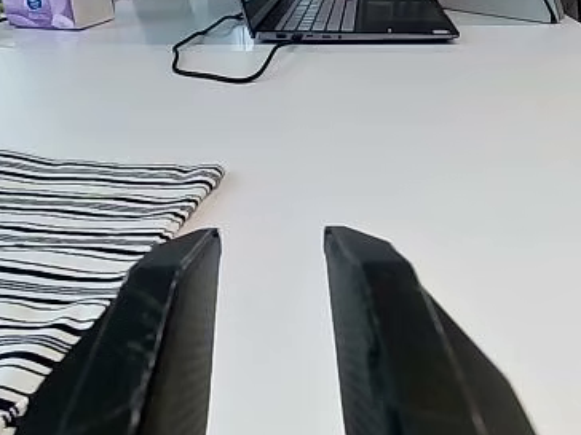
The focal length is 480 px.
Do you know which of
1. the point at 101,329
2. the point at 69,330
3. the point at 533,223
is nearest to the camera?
the point at 101,329

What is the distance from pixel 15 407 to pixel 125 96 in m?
0.338

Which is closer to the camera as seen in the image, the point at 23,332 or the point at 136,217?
the point at 23,332

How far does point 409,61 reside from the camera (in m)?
0.521

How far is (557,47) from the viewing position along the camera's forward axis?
55.8 cm

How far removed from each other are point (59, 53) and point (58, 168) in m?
0.324

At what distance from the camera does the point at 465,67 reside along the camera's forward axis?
19.76 inches

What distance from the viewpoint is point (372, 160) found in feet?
1.117

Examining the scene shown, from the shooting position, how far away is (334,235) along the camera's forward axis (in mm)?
93

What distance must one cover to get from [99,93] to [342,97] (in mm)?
231

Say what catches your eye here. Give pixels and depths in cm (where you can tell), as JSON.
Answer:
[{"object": "black cable", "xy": [224, 78]}, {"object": "tissue box", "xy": [55, 0], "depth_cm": 66.1}]

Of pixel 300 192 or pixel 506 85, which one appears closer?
pixel 300 192

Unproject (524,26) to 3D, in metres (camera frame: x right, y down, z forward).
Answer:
(0.308, -0.253, 0.644)

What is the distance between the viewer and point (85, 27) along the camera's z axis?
68.4 centimetres

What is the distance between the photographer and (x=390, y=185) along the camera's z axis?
31.2 cm

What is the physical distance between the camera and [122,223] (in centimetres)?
27.7

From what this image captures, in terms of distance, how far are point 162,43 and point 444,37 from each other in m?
0.347

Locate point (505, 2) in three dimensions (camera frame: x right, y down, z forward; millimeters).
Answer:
(304, -305, 690)
